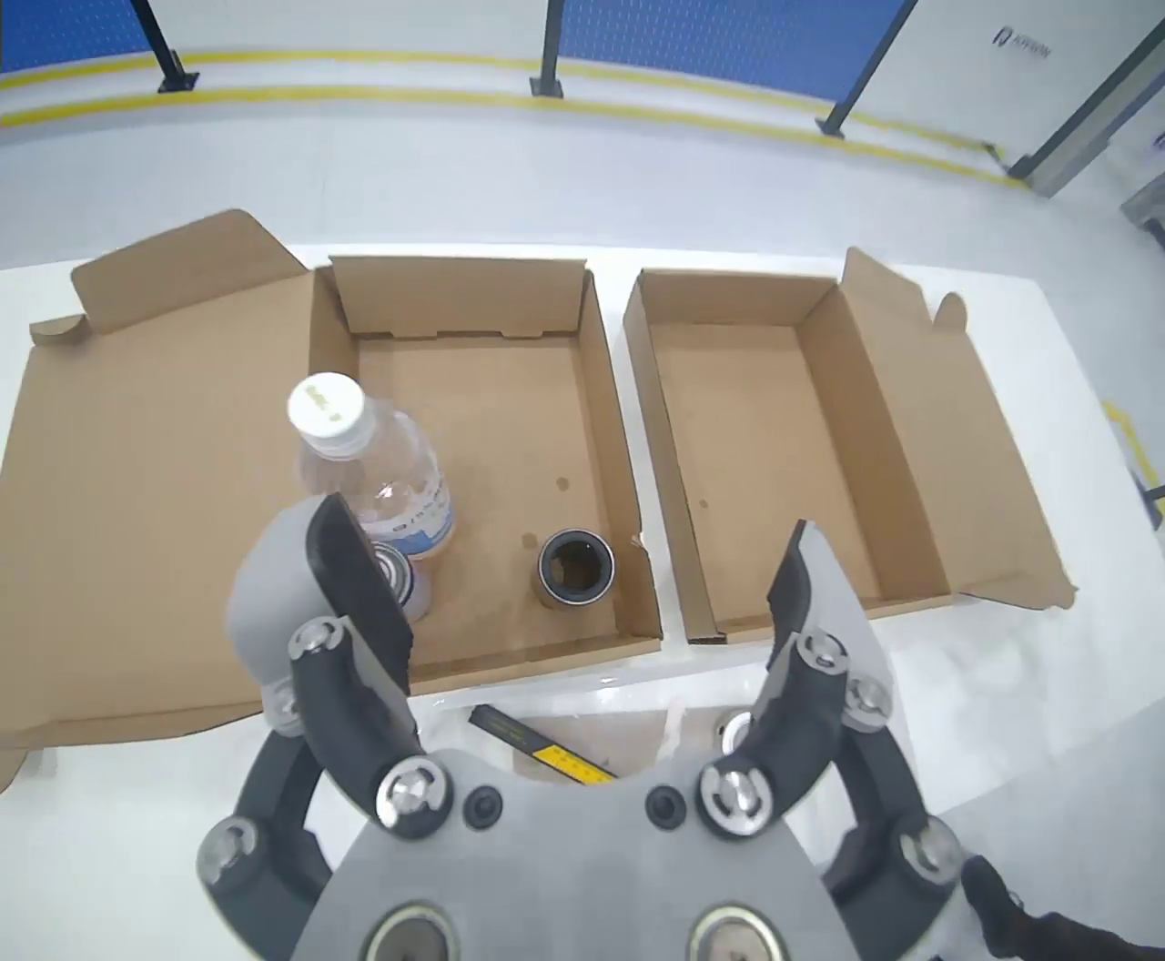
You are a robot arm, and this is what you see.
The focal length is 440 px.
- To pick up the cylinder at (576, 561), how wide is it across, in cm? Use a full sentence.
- To grasp the cylinder at (576, 561), the gripper must open about 5.3 cm.
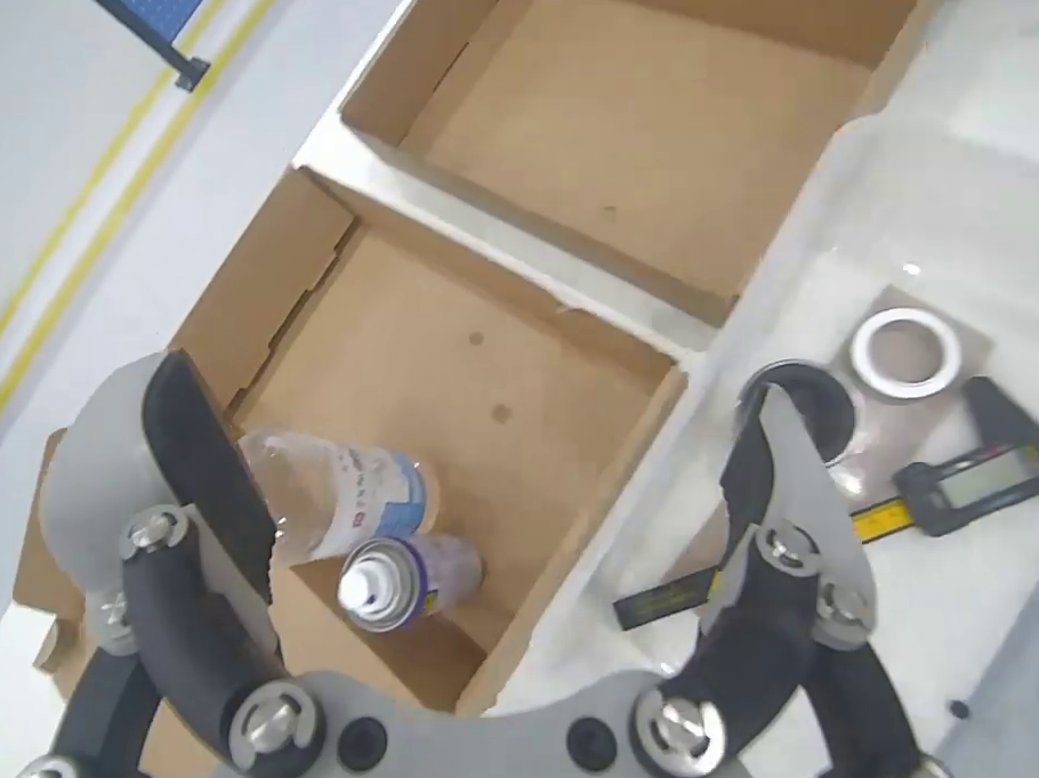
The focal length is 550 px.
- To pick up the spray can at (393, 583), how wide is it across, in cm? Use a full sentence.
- To grasp the spray can at (393, 583), the gripper must open about 4.0 cm.
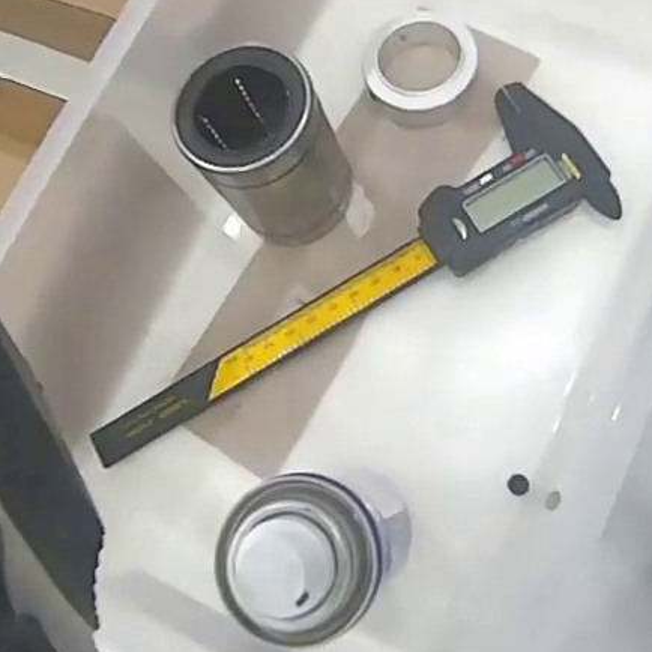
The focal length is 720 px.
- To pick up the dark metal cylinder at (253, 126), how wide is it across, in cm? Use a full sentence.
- To grasp the dark metal cylinder at (253, 126), the gripper must open about 4.5 cm.
